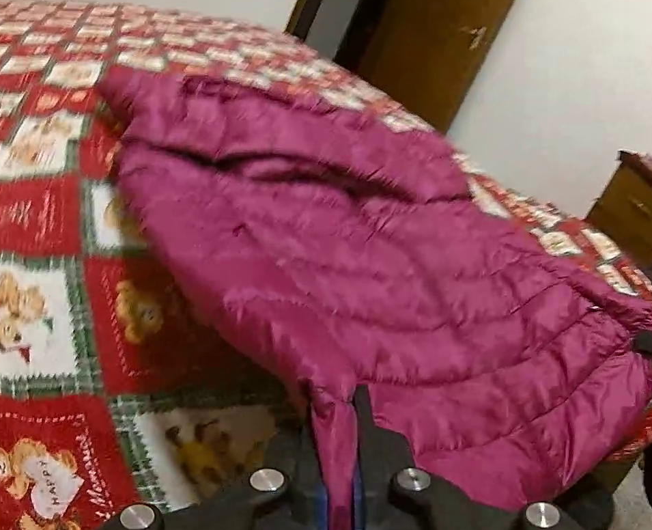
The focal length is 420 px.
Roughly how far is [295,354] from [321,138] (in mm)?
343

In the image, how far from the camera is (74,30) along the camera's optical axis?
25.55 inches

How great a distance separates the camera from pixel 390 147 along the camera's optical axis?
0.500 metres

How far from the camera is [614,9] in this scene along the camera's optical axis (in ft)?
4.645

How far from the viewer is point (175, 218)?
23.9 cm

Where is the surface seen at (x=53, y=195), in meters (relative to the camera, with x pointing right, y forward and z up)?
(-0.202, 0.265, 0.054)

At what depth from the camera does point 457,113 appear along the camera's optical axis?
7.772 ft

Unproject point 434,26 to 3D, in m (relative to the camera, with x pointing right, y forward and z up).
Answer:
(0.673, 2.319, 1.519)

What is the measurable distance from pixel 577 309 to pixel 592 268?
0.276 m

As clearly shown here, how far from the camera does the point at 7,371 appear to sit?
155 millimetres

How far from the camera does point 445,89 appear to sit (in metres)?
2.338

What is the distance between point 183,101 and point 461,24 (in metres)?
2.377

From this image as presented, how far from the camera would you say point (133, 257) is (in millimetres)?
248

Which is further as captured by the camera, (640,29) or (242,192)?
(640,29)

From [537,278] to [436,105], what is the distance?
2.315 meters

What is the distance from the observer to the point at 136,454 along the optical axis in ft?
0.511

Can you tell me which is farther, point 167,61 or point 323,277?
point 167,61

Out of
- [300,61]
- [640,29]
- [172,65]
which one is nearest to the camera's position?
[172,65]

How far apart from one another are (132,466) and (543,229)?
0.612m

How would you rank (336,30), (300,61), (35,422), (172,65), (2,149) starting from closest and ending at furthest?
1. (35,422)
2. (2,149)
3. (172,65)
4. (300,61)
5. (336,30)

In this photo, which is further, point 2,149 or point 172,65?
point 172,65

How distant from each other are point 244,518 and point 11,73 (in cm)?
62.7

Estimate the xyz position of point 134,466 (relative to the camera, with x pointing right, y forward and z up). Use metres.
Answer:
(-0.081, 0.151, -0.084)
